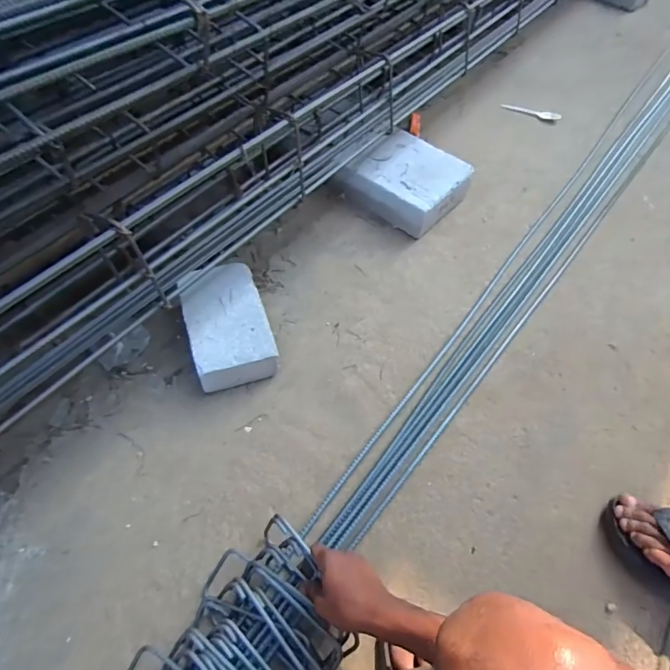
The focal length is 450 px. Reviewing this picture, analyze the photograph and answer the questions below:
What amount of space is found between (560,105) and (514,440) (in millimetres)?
1008

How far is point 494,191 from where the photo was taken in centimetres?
105.2

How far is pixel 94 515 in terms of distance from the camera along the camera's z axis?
2.019 ft

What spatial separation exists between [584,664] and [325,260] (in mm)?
768

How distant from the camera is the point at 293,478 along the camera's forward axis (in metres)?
0.668

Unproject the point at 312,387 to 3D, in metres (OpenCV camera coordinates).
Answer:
(-0.038, 0.088, 0.752)

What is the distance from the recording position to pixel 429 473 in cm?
68.1

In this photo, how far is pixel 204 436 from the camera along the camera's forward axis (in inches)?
27.02

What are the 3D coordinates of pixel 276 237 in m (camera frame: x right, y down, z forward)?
(-0.120, -0.200, 0.927)

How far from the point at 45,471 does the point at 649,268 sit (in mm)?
1153

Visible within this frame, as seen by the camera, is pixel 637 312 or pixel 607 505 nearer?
pixel 607 505

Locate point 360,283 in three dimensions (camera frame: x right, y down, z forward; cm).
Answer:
(4.9, -10.0, 87.4)

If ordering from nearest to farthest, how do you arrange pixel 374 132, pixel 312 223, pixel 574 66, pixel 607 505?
pixel 607 505 < pixel 374 132 < pixel 312 223 < pixel 574 66

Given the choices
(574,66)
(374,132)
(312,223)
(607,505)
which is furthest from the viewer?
(574,66)

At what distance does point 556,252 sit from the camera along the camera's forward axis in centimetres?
93.8

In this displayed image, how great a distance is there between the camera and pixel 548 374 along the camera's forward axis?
791mm

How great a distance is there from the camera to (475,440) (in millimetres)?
717

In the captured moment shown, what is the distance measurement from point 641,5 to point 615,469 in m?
1.741

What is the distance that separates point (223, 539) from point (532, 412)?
1.704 ft

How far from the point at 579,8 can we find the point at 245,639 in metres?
2.012

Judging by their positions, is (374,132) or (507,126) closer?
(374,132)

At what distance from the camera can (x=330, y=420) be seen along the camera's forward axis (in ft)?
2.372

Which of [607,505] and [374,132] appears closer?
[607,505]
